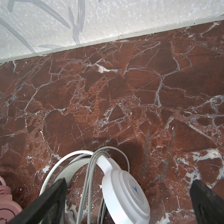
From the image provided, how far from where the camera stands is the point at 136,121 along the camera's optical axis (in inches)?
11.84

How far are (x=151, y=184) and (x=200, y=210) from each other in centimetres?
19.0

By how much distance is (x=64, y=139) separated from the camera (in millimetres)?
353

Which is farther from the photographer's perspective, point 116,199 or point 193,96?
point 193,96

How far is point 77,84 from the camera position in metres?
0.40

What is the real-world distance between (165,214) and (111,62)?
0.37m

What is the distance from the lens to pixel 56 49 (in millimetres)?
521

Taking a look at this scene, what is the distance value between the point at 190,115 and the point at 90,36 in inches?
16.19

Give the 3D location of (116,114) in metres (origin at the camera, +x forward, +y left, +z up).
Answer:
(0.326, -0.013, -0.006)

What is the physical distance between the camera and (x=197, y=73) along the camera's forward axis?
0.940ft

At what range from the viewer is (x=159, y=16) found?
0.37m

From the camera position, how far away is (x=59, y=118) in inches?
15.08

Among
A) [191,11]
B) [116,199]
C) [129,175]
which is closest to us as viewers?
[116,199]

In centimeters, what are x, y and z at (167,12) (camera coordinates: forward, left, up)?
(35.6, -16.4, 27.5)

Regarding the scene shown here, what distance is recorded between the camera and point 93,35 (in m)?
0.46

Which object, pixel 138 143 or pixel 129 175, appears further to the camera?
pixel 138 143

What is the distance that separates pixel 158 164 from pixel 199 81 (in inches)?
8.17
